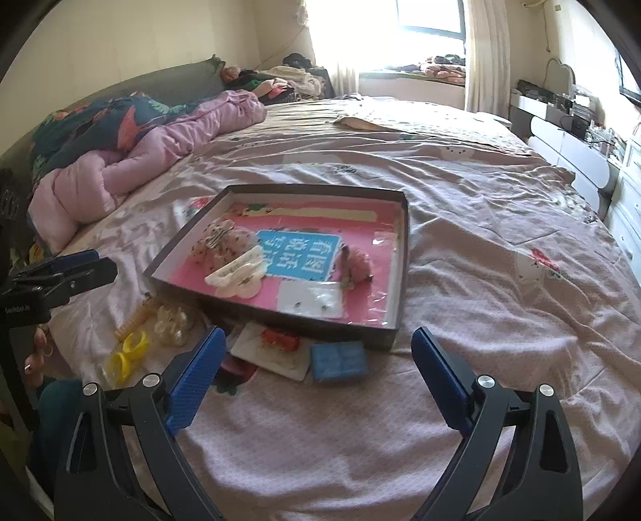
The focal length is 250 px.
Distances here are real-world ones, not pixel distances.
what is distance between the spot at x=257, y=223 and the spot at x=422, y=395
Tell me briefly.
roughly 32.0 centimeters
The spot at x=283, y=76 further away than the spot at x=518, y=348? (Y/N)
Y.
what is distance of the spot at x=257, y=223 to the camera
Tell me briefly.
Around 37.0 centimeters.
